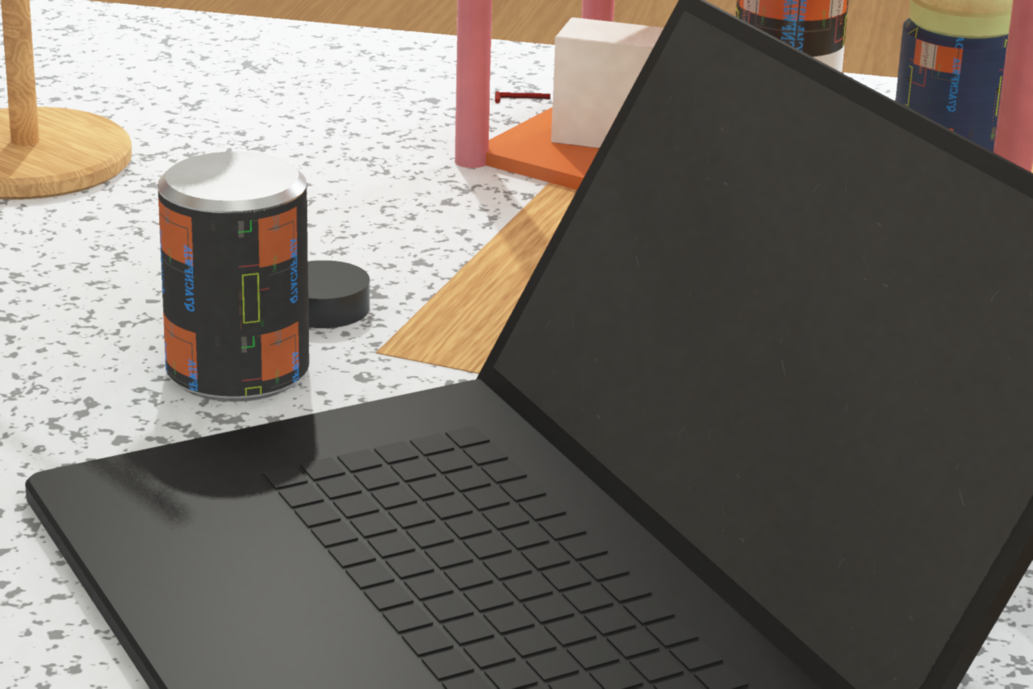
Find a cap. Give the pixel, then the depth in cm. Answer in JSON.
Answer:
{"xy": [336, 294], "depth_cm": 123.4}

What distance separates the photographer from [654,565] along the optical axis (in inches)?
39.46

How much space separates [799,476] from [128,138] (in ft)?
2.083

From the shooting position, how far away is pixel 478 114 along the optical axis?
1.437 metres

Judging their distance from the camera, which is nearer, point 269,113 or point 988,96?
point 988,96

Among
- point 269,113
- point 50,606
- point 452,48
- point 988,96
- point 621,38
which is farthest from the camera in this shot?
point 452,48

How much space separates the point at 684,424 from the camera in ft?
3.381

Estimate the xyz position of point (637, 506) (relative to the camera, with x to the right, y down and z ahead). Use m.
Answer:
(0.055, 0.074, 1.039)

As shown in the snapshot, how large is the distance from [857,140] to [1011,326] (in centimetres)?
13.6

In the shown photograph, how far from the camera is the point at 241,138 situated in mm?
1490

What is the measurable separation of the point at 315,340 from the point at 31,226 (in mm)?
230

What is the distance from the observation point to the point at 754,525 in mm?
977

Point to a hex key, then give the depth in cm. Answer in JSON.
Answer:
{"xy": [520, 95], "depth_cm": 157.2}

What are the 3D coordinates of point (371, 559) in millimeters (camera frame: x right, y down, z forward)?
(-63, 94, 999)

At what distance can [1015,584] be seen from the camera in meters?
0.870

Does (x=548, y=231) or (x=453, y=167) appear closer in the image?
(x=548, y=231)

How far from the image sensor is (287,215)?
1124mm

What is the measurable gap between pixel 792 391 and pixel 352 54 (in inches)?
29.19

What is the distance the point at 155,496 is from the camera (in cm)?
104.5
